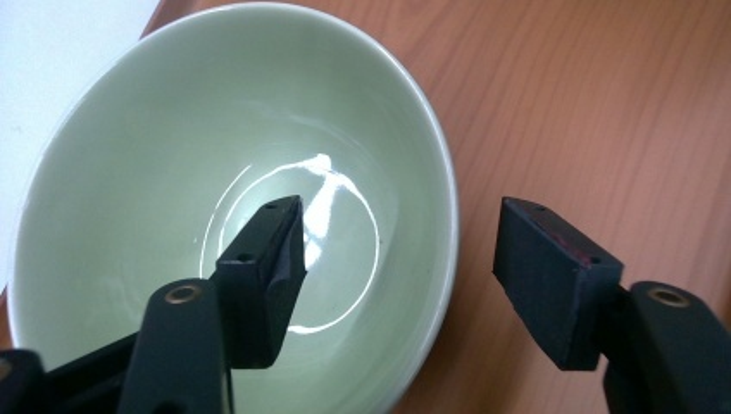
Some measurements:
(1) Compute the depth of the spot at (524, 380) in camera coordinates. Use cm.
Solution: around 13 centimetres
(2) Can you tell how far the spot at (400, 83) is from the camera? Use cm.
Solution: around 9 centimetres
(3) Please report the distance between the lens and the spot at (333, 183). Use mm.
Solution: around 143 millimetres
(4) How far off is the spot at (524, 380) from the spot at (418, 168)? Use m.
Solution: around 0.08 metres
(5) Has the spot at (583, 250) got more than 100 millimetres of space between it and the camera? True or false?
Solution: false
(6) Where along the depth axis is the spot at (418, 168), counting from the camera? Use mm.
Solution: around 102 millimetres
